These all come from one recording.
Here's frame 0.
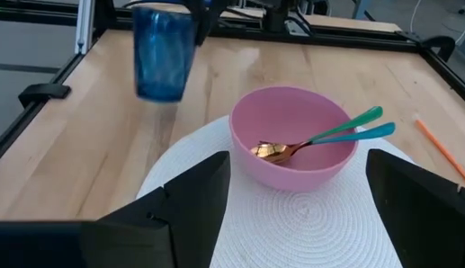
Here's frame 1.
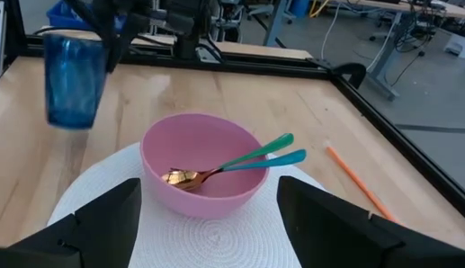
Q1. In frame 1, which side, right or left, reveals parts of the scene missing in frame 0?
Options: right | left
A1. right

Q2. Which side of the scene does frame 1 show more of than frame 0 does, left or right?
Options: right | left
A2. right

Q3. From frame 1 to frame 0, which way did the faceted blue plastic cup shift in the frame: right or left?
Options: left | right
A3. right

